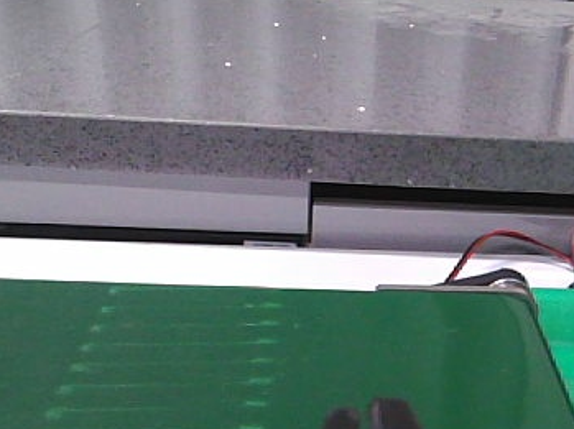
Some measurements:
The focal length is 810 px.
| distance to the spot at <444, 145> minus distance to the spot at <275, 369> (centimeters) | 20.2 |
| the spot at <277, 156> range from camera (centimeters) | 55.2 |
| greater camera distance (the spot at <217, 329>, the spot at <287, 142>) | spot at <287, 142> |
| the spot at <349, 188> camera distance (centimeters) | 60.1 |
| the spot at <560, 13> depth value (centimeters) | 98.0 |
